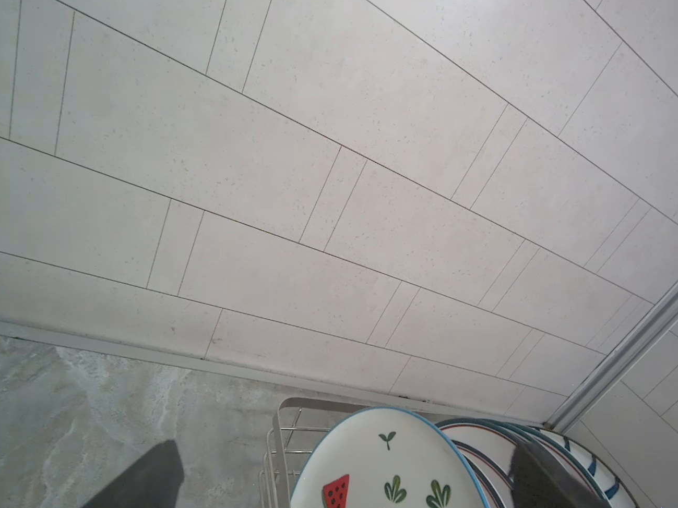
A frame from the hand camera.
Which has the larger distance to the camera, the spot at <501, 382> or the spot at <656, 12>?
The spot at <501, 382>
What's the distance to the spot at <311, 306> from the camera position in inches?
20.6 inches
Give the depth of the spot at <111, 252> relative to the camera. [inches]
16.5 inches
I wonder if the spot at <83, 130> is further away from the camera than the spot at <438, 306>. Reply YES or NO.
NO
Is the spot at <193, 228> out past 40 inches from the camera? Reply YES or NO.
NO
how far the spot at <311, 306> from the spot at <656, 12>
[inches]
22.0 inches
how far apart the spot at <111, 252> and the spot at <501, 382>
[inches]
28.2 inches
